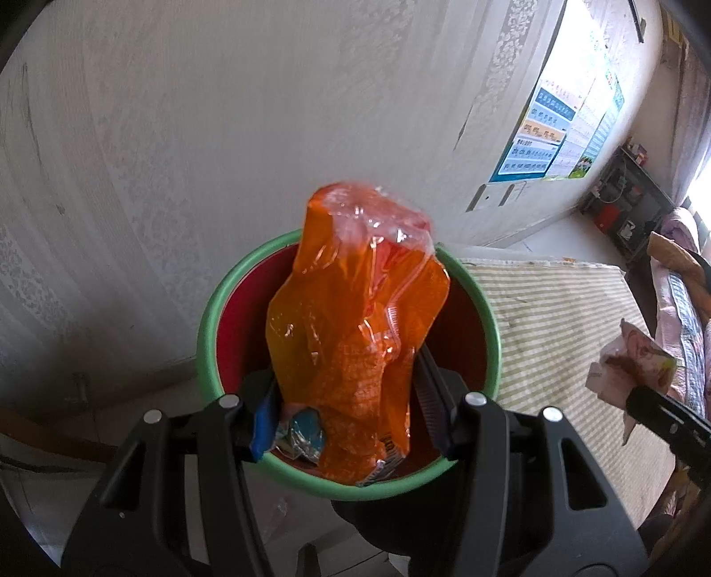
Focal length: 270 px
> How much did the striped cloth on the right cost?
I can't tell its price from a photo.
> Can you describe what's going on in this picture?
A black gripper is in front of a round green-rimmed bin, with a crinkly orange plastic wrapper held over it. On the right there is a striped cloth surface with a crumpled piece of packaging in front of it and some bundled fabrics beyond. Colorful posters hang on a pale patterned wall.
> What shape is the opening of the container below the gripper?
Its opening is round.
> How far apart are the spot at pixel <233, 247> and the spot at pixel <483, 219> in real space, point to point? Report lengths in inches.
About 27.4in.
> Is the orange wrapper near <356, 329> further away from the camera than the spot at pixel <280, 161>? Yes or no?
no
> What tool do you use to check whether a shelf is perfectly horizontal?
A spirit level
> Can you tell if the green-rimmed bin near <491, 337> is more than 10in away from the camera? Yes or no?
no
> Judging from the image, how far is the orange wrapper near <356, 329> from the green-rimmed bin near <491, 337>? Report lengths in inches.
Roughly 7.2in.
